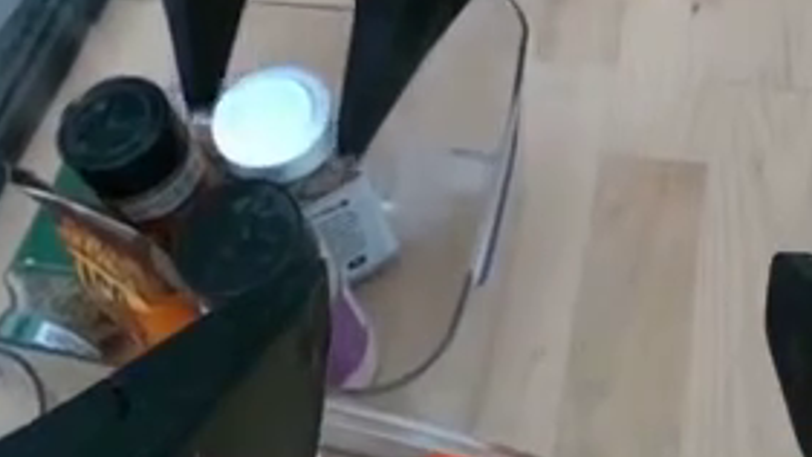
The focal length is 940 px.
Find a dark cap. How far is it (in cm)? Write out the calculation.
Pixel: (122, 143)
Endpoints: (83, 178), (167, 94)
Size in the image = √((167 - 83)² + (178 - 94)²) = 119 px
Physical size ≈ 3.9 cm
Depth = focal length × physical size / size in the image = 940 × 3.9 / 119 = 30.8 cm
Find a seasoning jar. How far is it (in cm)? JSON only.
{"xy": [270, 117], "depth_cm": 33.8}
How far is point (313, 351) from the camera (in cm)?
9.6
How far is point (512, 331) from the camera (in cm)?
39.4
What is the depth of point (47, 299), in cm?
38.5
